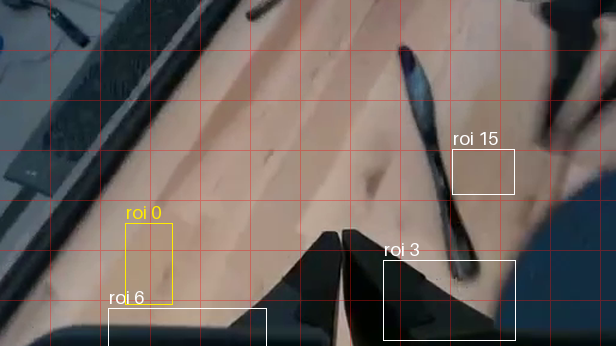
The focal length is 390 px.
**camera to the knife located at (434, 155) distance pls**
331 millimetres

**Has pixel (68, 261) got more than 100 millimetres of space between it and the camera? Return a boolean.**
True

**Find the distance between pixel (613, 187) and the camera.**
296 millimetres

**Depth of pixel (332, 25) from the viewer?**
407 millimetres

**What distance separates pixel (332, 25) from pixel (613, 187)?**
287 millimetres

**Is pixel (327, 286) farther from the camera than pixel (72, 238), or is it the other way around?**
Pixel (72, 238)

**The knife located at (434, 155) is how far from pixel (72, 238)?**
330 millimetres

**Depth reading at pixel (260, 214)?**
331 millimetres

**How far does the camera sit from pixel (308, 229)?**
320 millimetres

